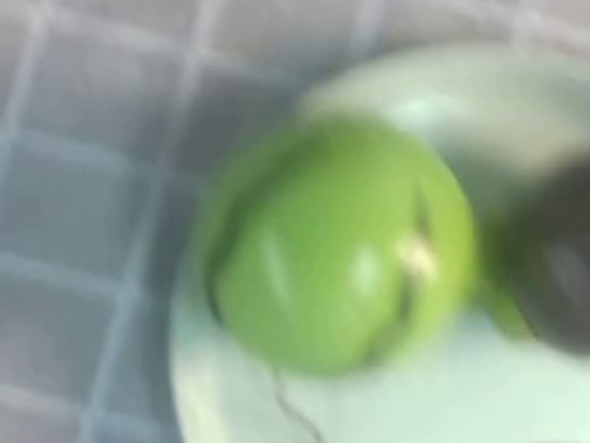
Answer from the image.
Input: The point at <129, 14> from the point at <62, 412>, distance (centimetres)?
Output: roughly 12.2 centimeters
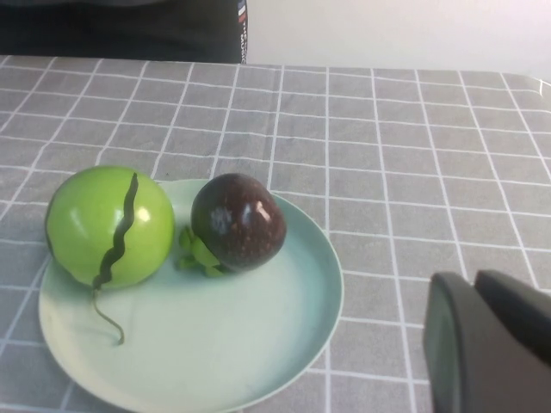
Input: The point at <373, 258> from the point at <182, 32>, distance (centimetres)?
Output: roughly 39.0 centimeters
